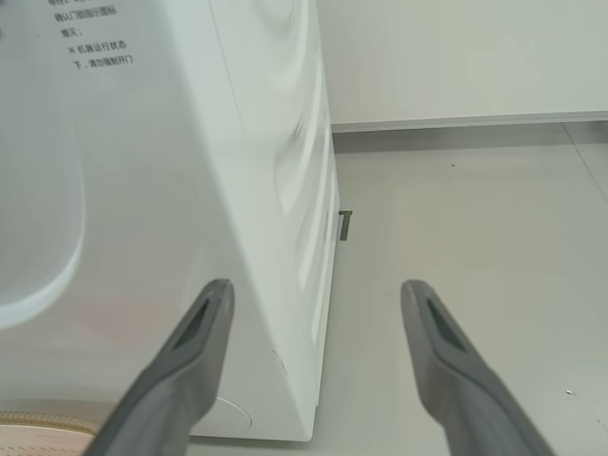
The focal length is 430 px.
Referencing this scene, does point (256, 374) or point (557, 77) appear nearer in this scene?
point (256, 374)

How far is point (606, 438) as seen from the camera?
1.448ft

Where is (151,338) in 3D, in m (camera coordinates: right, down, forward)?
(-0.133, 0.093, 0.350)

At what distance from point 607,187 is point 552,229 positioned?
168 mm

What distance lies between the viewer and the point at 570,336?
1.822ft

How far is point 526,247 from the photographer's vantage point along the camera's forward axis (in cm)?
70.3

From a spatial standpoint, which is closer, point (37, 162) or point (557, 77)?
point (37, 162)

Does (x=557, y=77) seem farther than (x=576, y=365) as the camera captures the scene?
Yes

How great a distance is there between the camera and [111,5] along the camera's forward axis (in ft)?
0.643

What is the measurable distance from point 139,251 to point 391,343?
0.405 metres

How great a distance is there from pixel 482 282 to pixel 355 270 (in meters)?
0.199

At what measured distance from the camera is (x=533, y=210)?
77.1 centimetres

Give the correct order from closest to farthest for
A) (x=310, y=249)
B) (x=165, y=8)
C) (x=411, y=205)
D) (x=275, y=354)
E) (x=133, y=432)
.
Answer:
(x=133, y=432) < (x=165, y=8) < (x=275, y=354) < (x=310, y=249) < (x=411, y=205)

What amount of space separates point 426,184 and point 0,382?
0.770 m

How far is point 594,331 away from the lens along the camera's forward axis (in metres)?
0.557

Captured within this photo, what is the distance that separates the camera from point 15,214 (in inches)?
11.97

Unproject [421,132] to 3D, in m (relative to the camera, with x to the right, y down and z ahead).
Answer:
(0.271, -0.224, 1.053)

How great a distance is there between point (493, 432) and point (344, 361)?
52.3 centimetres

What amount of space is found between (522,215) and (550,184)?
117 millimetres

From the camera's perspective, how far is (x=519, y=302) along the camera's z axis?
2.008 ft

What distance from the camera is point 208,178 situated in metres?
0.246

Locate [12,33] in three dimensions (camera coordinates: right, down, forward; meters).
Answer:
(-0.150, -0.099, 0.225)

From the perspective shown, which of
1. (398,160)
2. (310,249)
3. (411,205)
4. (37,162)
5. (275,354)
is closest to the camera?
(37,162)
